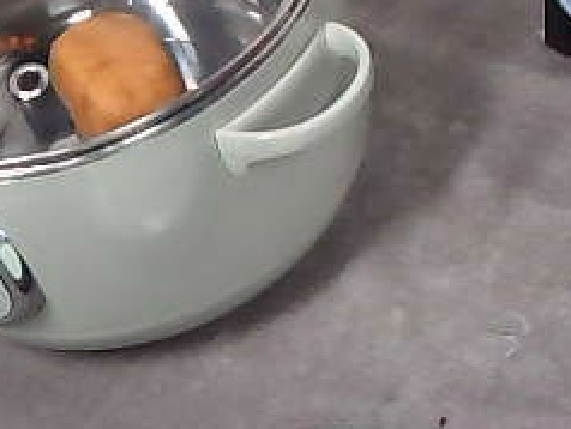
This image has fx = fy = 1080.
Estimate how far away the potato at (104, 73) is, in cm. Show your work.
Actual size: about 5.2 cm
Edge pixels: (62, 95), (162, 45)
Size in pixels = sqrt((162 - 62)^2 + (95 - 45)^2) = 112 px
Depth = focal length * actual size / size in pixels = 1080 * 5.2 / 112 = 50.1 cm
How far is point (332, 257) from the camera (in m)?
0.514
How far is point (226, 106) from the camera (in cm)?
41.2
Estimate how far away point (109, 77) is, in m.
0.489
